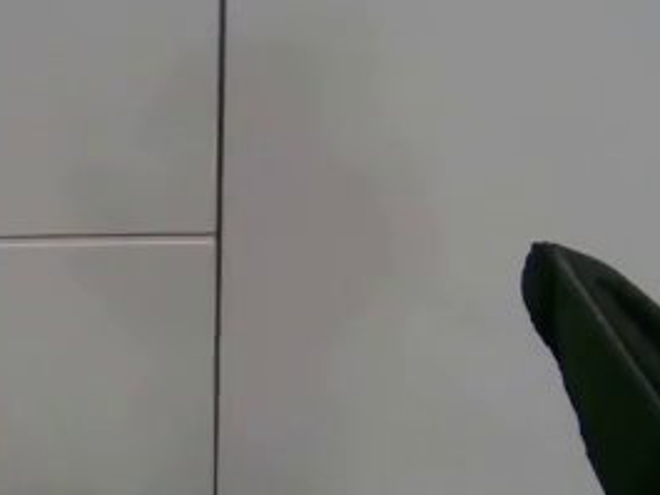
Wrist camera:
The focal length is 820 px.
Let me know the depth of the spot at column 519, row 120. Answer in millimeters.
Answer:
297 millimeters
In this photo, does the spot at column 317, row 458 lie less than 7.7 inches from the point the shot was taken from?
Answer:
No
